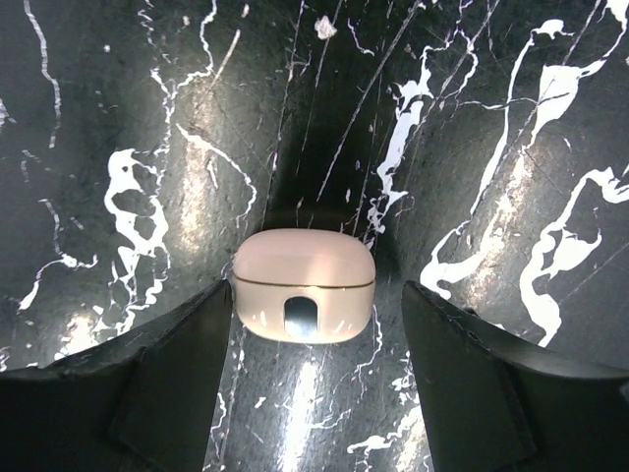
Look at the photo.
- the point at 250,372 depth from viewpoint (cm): 18
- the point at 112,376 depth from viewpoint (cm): 7
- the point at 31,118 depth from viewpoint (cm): 14
